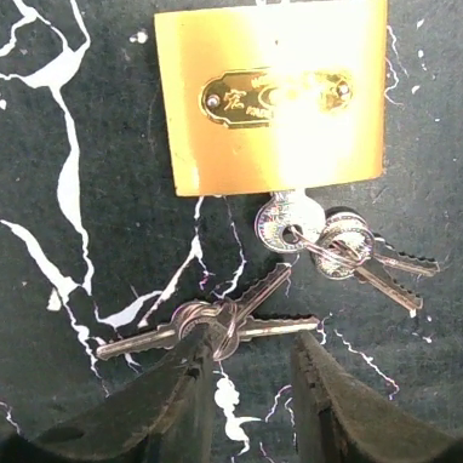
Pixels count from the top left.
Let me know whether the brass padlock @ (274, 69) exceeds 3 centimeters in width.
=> yes
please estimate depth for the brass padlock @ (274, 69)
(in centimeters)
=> 12.8 centimeters
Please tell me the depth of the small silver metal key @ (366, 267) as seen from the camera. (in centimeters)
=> 16.7 centimeters
